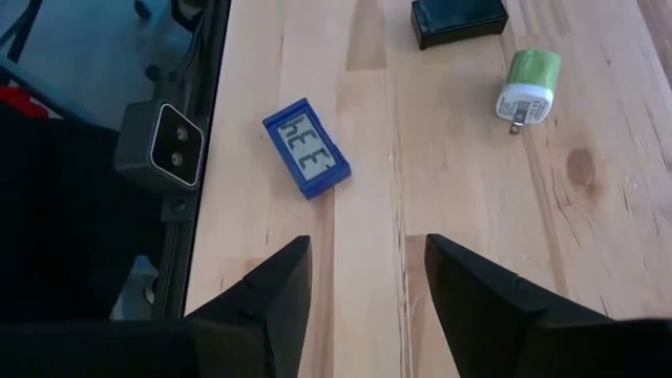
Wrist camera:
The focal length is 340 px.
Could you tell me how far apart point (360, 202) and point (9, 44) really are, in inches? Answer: 87in
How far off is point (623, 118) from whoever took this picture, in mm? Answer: 218mm
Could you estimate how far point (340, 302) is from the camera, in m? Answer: 0.20m
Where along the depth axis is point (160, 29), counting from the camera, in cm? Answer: 149cm
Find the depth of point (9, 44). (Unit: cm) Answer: 160cm
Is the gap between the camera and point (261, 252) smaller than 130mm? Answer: no
